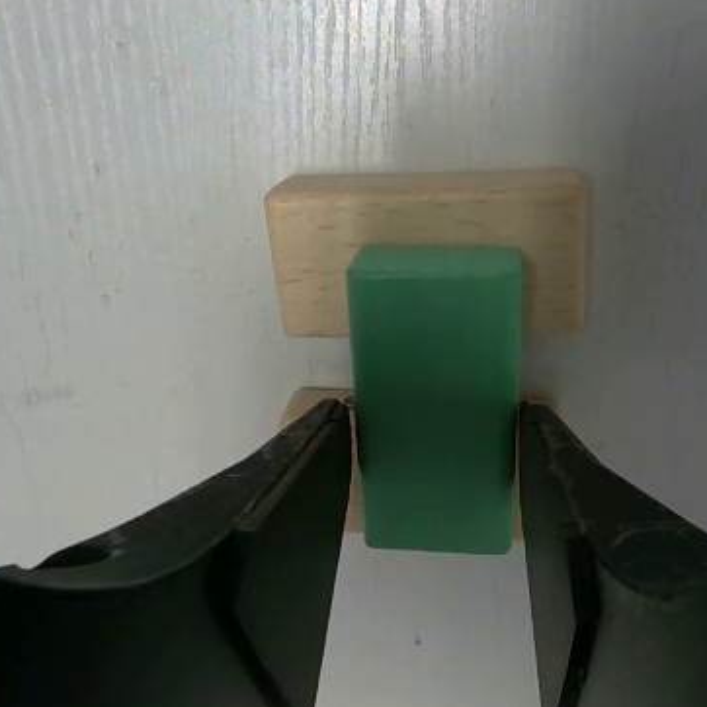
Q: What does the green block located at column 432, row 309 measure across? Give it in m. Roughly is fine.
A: 0.03
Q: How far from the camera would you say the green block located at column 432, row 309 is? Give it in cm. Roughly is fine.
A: 14
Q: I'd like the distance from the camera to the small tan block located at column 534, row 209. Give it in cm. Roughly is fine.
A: 14
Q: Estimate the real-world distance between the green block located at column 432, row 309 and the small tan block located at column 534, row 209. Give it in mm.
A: 26
